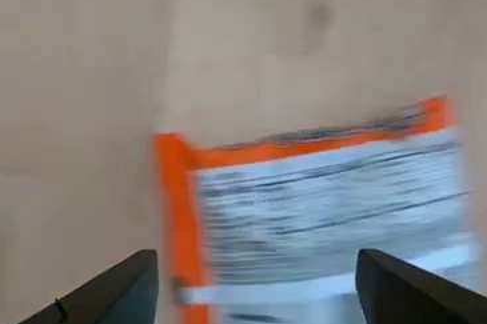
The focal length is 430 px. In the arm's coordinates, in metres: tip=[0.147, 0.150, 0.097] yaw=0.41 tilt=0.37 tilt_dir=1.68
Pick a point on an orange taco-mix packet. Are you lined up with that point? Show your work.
Orange taco-mix packet: pixel (243, 280)
Where the gripper would land: (217, 233)
Offset right in the picture ≈ 0.012 m
Offset up in the picture ≈ -0.020 m
Picture right, in the arm's axes = (cos(yaw), sin(yaw)) = (cos(0.41), sin(0.41)) = (0.917, 0.399)
Picture up, in the arm's axes = (-sin(yaw), cos(yaw)) = (-0.399, 0.917)
Move = offset right × picture right + offset up × picture up = 0.012 × (0.917, 0.399) + (-0.020) × (-0.399, 0.917) = (0.019, -0.014) m
New position = tip + move = (0.147, 0.150) + (0.019, -0.014) = (0.166, 0.136) m
Distance to move = √(0.019² + (-0.014)²) = 0.024 m
Lined up (within 0.02 m)? 0.024 ≥ 0.02, so no
